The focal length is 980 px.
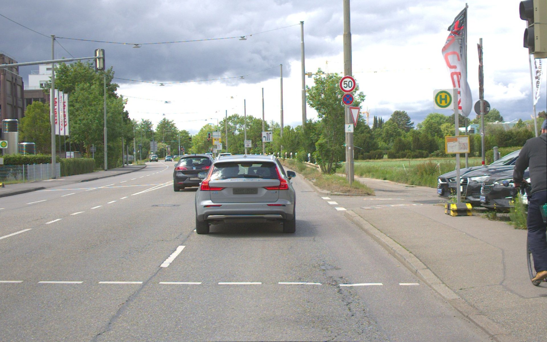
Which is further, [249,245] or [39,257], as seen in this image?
[249,245]

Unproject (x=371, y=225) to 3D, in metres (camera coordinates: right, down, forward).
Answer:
(1.96, 1.14, 19.15)

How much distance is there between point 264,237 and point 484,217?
463cm

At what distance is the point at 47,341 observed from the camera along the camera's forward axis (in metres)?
8.05

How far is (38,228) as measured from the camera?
2051cm

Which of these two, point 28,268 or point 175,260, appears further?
point 175,260

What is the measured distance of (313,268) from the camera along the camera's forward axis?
43.2 ft

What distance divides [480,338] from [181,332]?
8.40 feet

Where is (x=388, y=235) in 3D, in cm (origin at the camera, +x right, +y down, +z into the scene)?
(202, 117, 1691)

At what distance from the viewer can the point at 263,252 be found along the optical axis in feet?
50.3

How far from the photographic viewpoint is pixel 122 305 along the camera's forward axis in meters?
10.1

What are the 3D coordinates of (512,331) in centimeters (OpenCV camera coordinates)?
(206, 140, 836)

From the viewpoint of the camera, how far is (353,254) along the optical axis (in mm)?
15062

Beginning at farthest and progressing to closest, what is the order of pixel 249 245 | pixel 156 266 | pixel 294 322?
pixel 249 245, pixel 156 266, pixel 294 322

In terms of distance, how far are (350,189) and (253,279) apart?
22106 mm

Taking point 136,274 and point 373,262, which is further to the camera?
point 373,262

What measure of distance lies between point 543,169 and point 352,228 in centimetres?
1058

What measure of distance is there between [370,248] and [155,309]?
6659 mm

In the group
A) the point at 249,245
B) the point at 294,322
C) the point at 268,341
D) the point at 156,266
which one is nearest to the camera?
the point at 268,341

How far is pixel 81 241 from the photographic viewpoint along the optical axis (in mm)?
17153

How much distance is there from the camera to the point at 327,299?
411 inches

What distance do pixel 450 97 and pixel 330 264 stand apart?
268 inches

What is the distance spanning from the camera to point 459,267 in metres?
12.1
